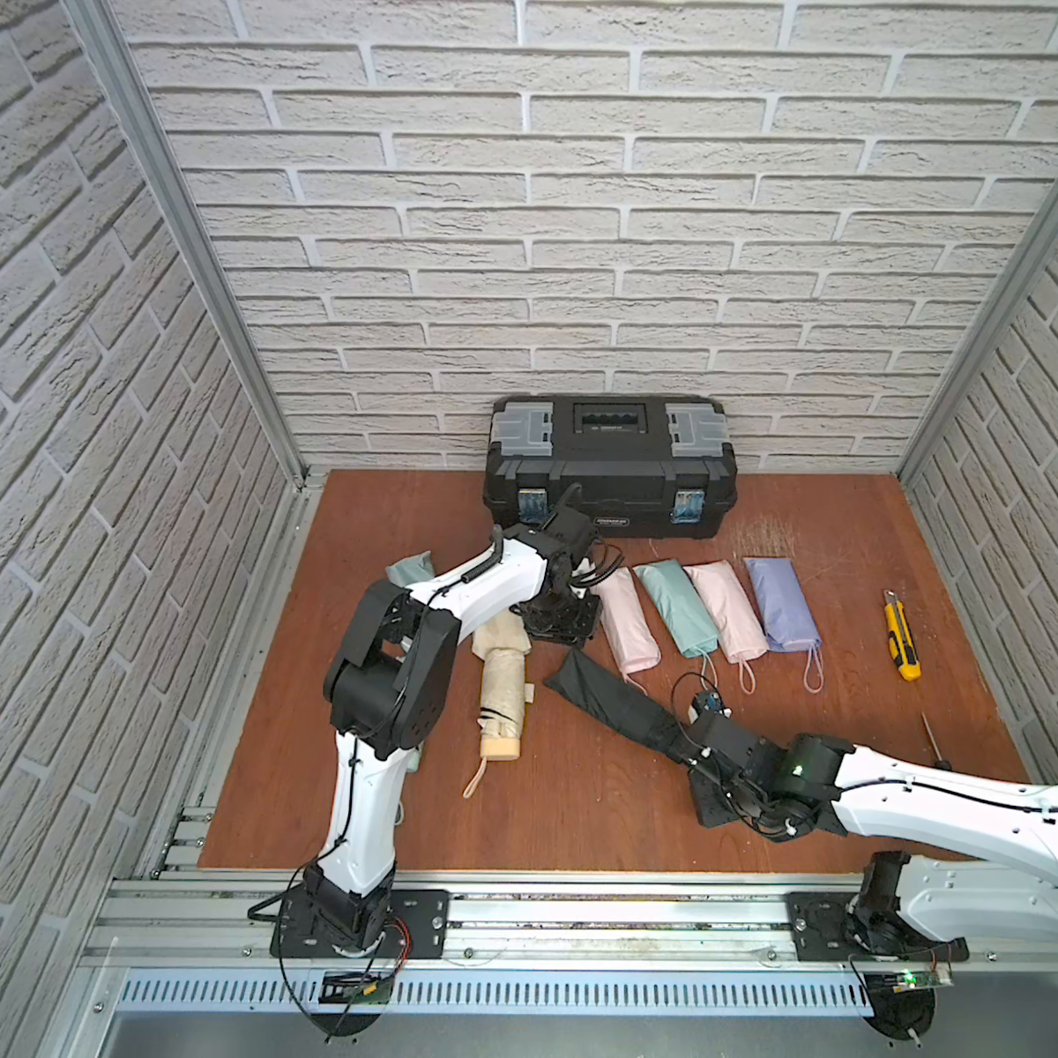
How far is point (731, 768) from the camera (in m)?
0.63
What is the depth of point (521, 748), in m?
0.88
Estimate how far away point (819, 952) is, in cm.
73.5
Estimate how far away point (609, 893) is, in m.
0.79
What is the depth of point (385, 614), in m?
0.55
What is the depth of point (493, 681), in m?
0.92
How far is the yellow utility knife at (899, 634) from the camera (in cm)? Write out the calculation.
Actual span ≈ 15.8 cm
Edges: (886, 587), (912, 680)
Span in the image = sqrt((912 - 886)^2 + (680 - 587)^2) = 97 px
Focal length ≈ 640 px
Depth = focal length * actual span / span in the image = 640 * 15.8 / 97 = 104.2 cm
